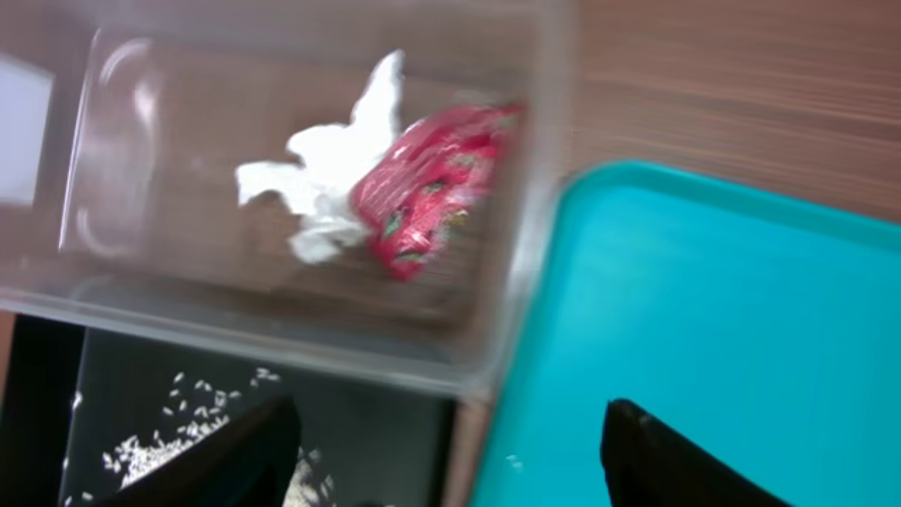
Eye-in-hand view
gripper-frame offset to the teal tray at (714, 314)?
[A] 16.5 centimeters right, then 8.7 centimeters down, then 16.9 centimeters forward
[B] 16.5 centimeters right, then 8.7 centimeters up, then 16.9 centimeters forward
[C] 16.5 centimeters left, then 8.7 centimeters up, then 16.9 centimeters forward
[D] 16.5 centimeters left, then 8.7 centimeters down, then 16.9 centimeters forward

[A] 16.5 centimeters right, then 8.7 centimeters down, then 16.9 centimeters forward

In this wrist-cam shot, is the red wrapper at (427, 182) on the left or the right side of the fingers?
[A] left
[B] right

[A] left

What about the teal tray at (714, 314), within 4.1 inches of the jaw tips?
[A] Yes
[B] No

[B] No

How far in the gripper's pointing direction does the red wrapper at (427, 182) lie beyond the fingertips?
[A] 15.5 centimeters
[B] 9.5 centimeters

[A] 15.5 centimeters

